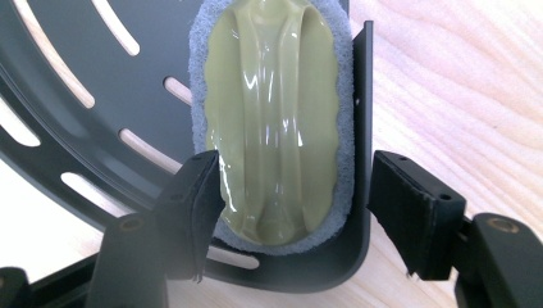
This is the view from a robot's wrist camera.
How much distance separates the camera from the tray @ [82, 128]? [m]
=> approx. 0.161 metres
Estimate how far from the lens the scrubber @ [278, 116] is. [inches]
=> approx. 4.7 inches
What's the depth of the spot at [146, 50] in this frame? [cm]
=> approx. 15.6 centimetres
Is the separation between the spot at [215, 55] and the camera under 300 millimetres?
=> yes
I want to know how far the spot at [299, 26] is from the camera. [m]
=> approx. 0.116 metres
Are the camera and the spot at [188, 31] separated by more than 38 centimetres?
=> no
